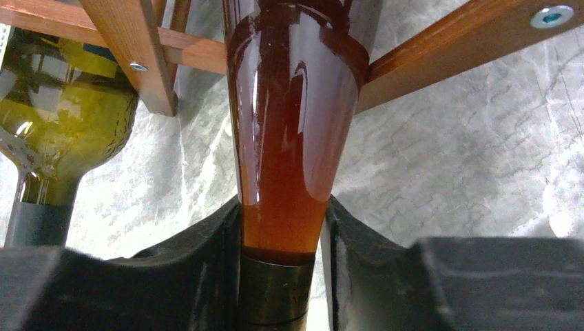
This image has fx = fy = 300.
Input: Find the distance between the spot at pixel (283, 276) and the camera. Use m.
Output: Around 0.11 m.
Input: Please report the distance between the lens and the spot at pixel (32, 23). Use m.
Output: Around 0.13 m.
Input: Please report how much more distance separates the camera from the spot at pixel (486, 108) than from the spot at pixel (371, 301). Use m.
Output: Around 0.08 m.
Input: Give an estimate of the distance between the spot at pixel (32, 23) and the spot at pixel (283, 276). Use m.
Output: Around 0.16 m.
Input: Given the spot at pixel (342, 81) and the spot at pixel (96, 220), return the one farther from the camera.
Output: The spot at pixel (96, 220).
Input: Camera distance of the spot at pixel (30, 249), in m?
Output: Around 0.03 m.
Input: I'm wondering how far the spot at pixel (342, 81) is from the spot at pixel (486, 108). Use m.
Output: Around 0.09 m.
